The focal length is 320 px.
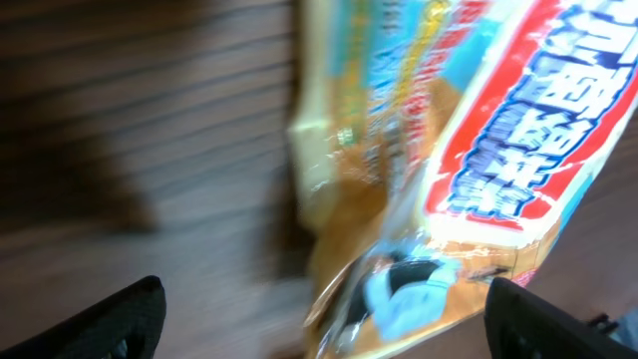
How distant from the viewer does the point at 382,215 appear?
0.327 feet

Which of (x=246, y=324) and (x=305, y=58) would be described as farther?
(x=246, y=324)

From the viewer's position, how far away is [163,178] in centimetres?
9.5

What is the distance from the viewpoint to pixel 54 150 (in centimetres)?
8.0

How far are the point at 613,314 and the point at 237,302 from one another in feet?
1.912

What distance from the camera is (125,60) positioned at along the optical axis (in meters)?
0.076

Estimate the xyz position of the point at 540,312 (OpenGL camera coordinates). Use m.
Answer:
(0.049, -0.030, -0.072)

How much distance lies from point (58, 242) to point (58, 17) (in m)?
0.062

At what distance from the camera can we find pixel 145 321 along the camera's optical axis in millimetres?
85

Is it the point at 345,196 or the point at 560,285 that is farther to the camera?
the point at 560,285

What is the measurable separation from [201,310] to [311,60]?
0.346 ft

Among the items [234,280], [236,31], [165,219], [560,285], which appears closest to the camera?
[236,31]

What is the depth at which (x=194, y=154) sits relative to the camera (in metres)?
0.095

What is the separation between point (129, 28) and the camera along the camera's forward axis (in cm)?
7.3

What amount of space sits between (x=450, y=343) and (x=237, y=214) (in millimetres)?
236

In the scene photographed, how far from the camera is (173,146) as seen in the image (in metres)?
0.091

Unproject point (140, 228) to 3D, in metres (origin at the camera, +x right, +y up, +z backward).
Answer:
(-0.056, -0.015, -0.101)

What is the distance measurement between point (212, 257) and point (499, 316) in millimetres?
93

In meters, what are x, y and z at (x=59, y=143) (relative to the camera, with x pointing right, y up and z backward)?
(-0.065, 0.009, -0.080)

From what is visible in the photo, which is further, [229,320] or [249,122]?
[229,320]

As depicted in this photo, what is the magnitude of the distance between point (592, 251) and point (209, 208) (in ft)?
1.102

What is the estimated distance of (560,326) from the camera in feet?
0.220

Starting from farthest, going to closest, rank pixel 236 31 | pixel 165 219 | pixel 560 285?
pixel 560 285
pixel 165 219
pixel 236 31
